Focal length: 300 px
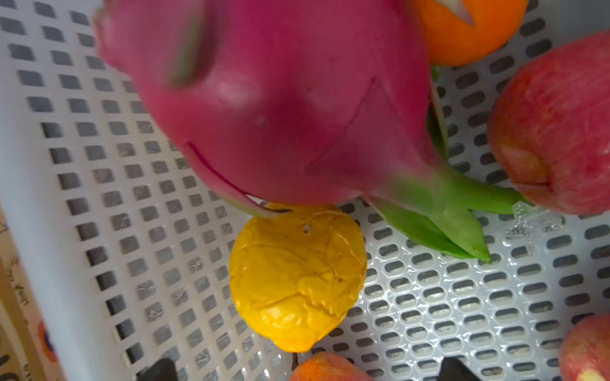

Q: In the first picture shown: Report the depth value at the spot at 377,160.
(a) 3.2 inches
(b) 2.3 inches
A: (a) 3.2 inches
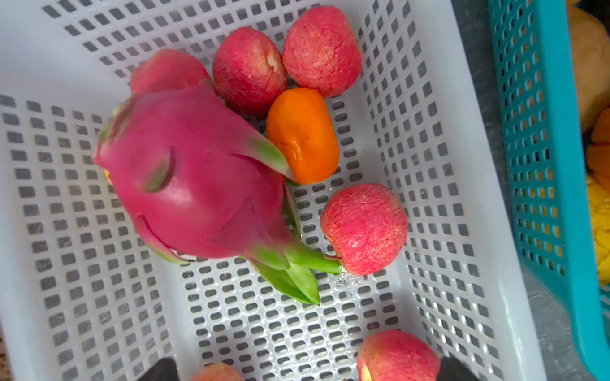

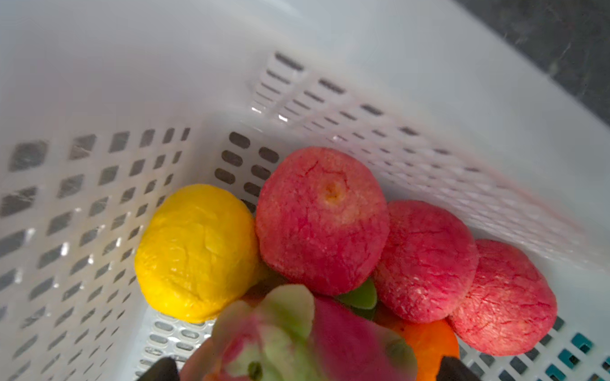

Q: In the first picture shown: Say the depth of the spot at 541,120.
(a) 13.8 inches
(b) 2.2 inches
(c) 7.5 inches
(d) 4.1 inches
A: (d) 4.1 inches
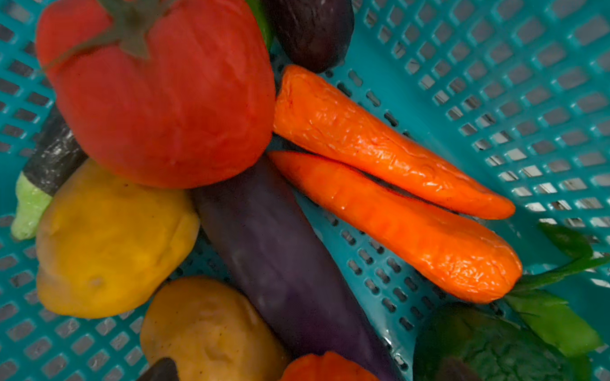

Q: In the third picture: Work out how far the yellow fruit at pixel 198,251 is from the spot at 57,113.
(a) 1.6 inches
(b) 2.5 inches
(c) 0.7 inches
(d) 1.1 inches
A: (b) 2.5 inches
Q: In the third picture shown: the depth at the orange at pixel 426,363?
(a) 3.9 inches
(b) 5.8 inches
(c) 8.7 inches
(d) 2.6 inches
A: (b) 5.8 inches
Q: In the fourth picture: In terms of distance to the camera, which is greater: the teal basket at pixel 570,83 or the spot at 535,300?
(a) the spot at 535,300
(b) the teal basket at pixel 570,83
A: (a) the spot at 535,300
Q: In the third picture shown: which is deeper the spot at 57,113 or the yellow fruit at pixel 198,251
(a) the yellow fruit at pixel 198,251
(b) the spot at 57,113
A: (a) the yellow fruit at pixel 198,251
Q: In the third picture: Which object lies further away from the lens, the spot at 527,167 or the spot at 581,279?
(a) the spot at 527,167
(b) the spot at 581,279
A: (b) the spot at 581,279
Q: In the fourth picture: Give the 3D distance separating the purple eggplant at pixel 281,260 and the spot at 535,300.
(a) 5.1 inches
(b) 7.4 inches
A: (a) 5.1 inches
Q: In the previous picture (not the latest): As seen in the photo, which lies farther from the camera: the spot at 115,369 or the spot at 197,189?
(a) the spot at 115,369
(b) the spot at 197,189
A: (a) the spot at 115,369
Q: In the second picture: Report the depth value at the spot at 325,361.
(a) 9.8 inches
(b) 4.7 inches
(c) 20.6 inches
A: (a) 9.8 inches
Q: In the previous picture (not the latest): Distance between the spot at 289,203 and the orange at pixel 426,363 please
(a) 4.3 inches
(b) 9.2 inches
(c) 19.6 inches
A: (a) 4.3 inches
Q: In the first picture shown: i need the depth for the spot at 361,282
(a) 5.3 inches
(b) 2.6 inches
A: (a) 5.3 inches
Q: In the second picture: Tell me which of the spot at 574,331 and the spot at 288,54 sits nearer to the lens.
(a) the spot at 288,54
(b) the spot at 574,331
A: (b) the spot at 574,331
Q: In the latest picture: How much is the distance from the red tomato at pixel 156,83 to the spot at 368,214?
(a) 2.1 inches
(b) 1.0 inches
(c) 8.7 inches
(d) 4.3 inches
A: (d) 4.3 inches
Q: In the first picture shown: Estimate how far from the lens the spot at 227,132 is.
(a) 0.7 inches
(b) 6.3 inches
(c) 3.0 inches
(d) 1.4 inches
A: (c) 3.0 inches
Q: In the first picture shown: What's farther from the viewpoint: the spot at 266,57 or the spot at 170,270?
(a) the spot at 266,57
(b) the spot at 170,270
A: (b) the spot at 170,270
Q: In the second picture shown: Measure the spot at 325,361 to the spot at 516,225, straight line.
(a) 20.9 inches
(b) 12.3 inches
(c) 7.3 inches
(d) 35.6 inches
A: (c) 7.3 inches
